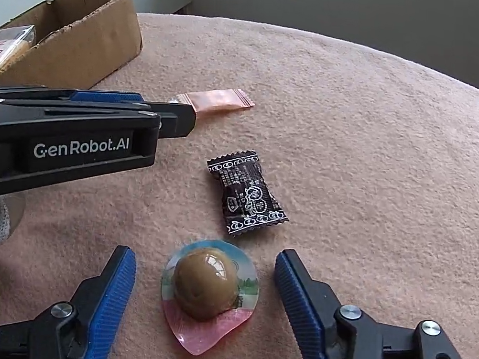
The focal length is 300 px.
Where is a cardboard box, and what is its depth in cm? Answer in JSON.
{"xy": [87, 34], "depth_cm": 19.8}
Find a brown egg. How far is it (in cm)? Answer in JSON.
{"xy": [204, 274], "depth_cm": 10.6}
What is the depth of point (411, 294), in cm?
10.3
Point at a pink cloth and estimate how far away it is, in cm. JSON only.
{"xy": [425, 198], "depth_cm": 13.4}
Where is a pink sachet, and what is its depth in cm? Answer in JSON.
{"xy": [212, 101], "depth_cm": 18.9}
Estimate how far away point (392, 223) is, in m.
0.13
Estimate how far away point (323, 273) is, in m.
0.12
